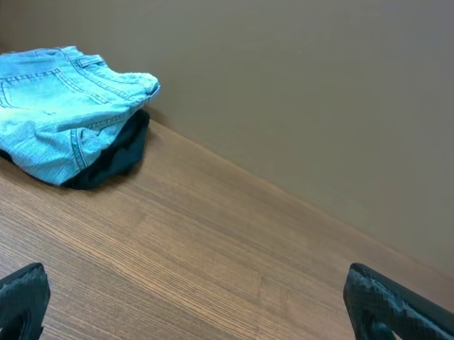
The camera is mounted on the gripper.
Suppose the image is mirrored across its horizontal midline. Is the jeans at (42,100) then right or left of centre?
left

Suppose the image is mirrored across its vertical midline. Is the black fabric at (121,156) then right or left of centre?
right

